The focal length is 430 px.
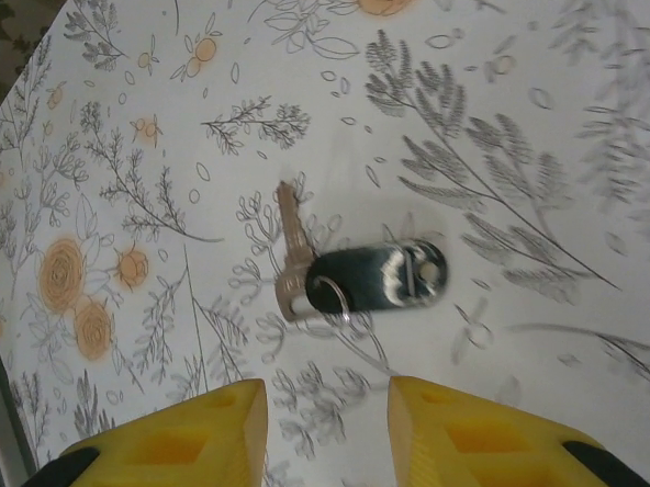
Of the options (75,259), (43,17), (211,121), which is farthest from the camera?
(43,17)

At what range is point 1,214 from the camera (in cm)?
26.2

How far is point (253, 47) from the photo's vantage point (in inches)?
7.19

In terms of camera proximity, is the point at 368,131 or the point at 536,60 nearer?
the point at 536,60

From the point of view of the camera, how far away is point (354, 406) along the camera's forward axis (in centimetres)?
14.3

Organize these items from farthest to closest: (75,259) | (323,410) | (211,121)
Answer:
(75,259) > (211,121) > (323,410)

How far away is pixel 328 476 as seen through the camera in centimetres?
14.4

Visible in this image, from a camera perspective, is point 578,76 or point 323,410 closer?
point 578,76

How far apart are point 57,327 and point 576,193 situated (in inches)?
9.50

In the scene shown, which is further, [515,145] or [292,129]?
[292,129]

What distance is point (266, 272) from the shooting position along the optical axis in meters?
0.166

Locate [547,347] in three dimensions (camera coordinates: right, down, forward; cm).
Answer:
(6.2, 2.9, 11.9)

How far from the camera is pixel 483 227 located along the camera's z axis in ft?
0.428

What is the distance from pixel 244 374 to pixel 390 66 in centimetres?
12.6

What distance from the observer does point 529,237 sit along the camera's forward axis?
0.408ft

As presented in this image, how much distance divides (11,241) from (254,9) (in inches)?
7.82

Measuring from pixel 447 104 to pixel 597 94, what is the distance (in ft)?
0.139

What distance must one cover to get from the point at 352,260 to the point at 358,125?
0.163ft

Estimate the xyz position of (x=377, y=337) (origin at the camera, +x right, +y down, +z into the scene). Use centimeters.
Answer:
(1.7, 3.1, 14.2)

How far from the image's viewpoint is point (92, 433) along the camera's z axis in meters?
0.200

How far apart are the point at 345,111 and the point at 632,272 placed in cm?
10.3

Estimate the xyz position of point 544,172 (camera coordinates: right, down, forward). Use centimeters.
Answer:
(6.4, -2.1, 12.4)

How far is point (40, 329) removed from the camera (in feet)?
0.751
